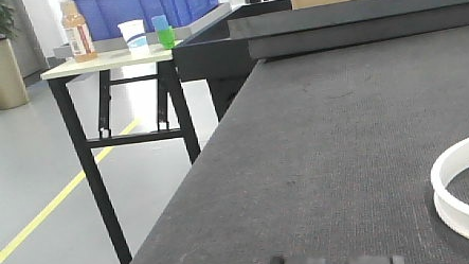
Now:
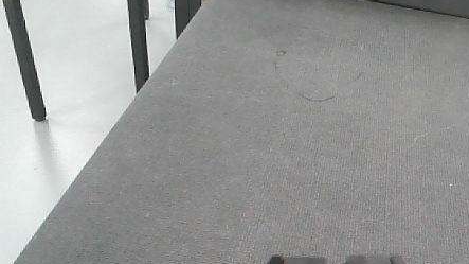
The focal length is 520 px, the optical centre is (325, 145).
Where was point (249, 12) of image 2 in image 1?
[277, 74]
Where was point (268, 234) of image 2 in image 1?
[324, 158]
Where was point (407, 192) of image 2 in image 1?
[421, 115]
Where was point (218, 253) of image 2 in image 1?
[292, 174]
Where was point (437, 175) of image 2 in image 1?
[443, 102]
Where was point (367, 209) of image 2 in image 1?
[394, 129]
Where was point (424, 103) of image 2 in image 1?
[423, 75]
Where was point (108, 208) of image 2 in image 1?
[210, 177]
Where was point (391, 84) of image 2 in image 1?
[394, 74]
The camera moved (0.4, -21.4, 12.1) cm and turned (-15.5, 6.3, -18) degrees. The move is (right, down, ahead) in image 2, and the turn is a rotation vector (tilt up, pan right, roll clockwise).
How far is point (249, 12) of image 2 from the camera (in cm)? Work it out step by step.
Same point in image 1: (277, 74)
Lens distortion: small
Without the rotation = (277, 74) rotated by (15.5, -6.3, 18) degrees = (263, -101)
Shift in y = -101 - 12 = -113 px
Pixels from centre = -101 - 145 = -246 px
Depth = (focal length × move down - pixels from centre × move ahead) / shift = (520 × (-21.4) - (-246) × 12.1) / (-113) = (-11128 - (-2976.6)) / (-113) = -8151.4 / (-113) = 72.1 cm
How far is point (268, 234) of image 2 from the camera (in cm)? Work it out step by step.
Same point in image 1: (324, 158)
Lens distortion: small
Without the rotation = (324, 158) rotated by (15.5, -6.3, 18) degrees = (285, 6)
Shift in y = 6 - 234 = -228 px
Pixels from centre = 6 - 145 = -139 px
Depth = (focal length × move down - pixels from centre × move ahead) / shift = (520 × (-21.4) - (-139) × 12.1) / (-228) = (-11128 - (-1681.9)) / (-228) = -9446.1 / (-228) = 41.4 cm
